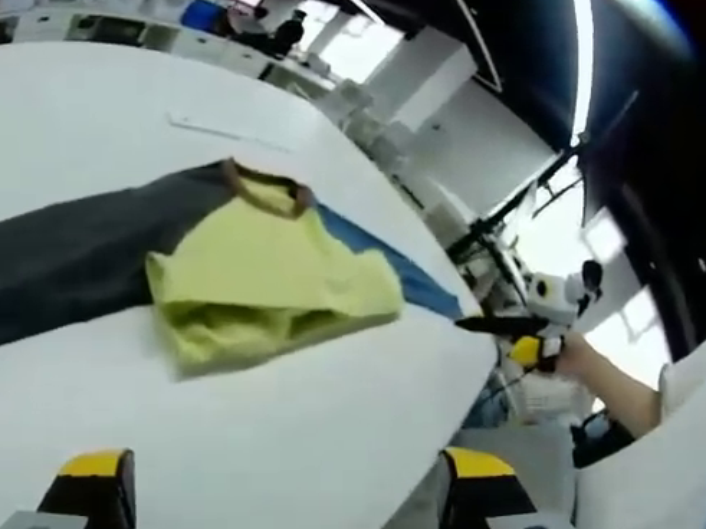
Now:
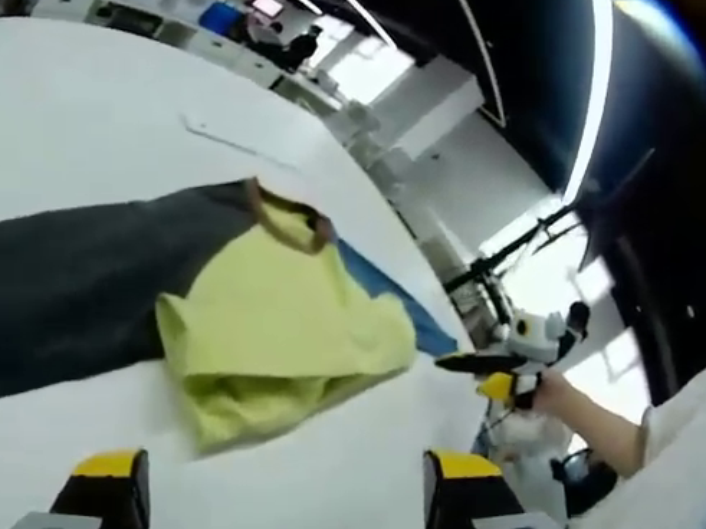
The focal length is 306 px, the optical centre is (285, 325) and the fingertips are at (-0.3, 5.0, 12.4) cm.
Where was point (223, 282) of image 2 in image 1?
[205, 242]
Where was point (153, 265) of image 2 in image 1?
[142, 234]
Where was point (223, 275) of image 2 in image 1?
[205, 237]
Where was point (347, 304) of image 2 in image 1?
[327, 257]
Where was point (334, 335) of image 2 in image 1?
[304, 278]
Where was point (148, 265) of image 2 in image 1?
[138, 234]
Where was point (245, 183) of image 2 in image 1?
[223, 163]
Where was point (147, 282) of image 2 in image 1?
[137, 246]
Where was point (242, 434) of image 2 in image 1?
[218, 357]
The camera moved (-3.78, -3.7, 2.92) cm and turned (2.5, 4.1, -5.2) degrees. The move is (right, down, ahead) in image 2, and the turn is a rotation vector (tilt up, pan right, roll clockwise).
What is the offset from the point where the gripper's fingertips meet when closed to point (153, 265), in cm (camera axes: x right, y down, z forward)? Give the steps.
In image 1: (142, 234)
Lens distortion: too large to triangulate
Estimated depth: about 19.6 cm
Right of the camera: about -9.2 cm
Down from the camera: about -4.2 cm
From the fingertips = (right, down, depth) - fingertips = (-9.2, -4.2, 19.6) - (-0.3, 5.0, 12.4) = (-8.9, -9.2, 7.2) cm
Would the fingertips close on that exact spot? no
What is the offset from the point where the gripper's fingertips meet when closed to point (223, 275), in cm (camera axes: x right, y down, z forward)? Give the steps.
In image 1: (205, 237)
Lens distortion: too large to triangulate
Estimated depth: about 24.1 cm
Right of the camera = (x - centre x) * depth / focal length = (223 - 285) * 24.1 / 306 = -4.9 cm
Down from the camera = (y - centre y) * depth / focal length = (275 - 325) * 24.1 / 306 = -3.9 cm
From the fingertips = (right, down, depth) - fingertips = (-4.9, -3.9, 24.1) - (-0.3, 5.0, 12.4) = (-4.6, -8.9, 11.7) cm
Would the fingertips close on that exact spot? no
